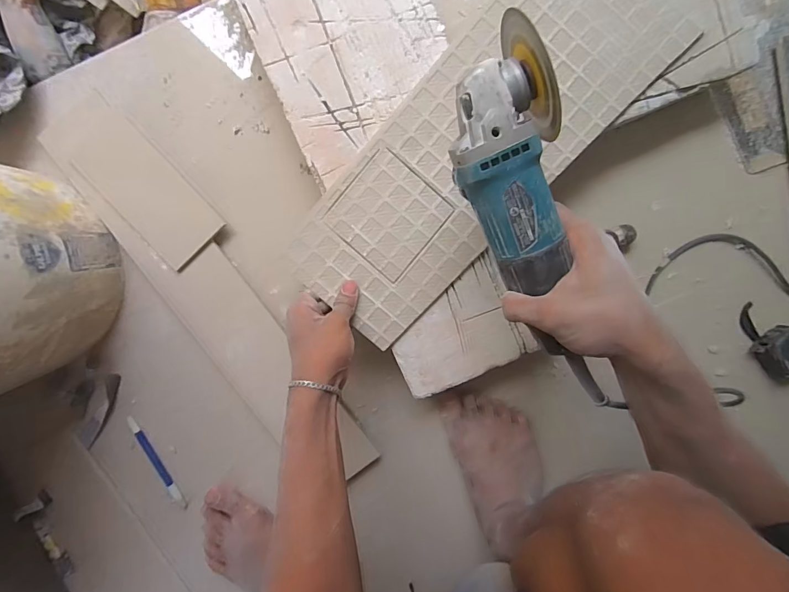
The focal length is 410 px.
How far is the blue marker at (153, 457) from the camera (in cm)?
58.3
